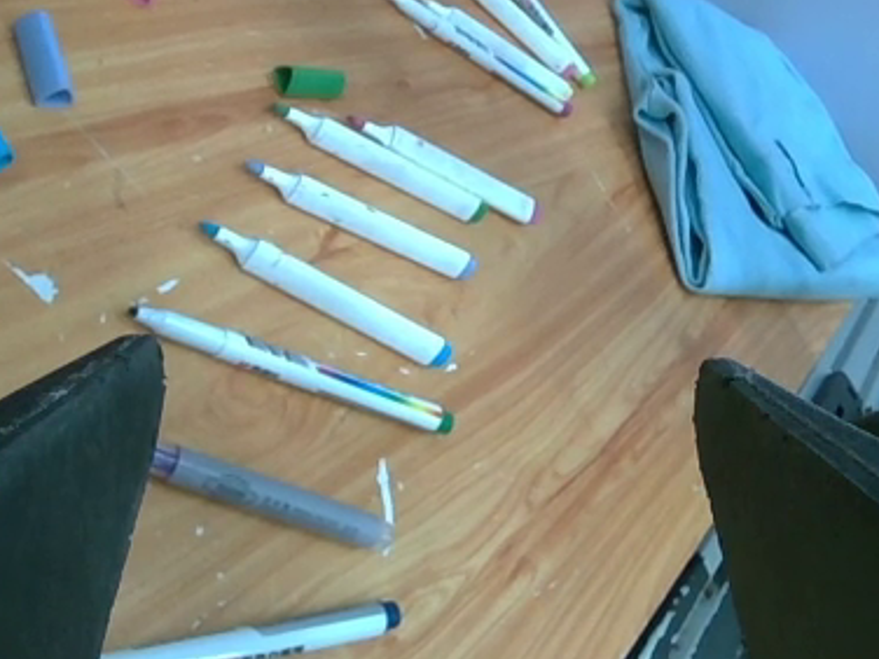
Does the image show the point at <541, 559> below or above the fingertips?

In the image, the point at <541, 559> is below the fingertips.

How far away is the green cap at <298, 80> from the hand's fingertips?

Close to 243 millimetres.

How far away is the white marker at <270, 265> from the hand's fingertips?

Close to 180 millimetres.

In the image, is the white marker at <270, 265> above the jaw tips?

Yes.

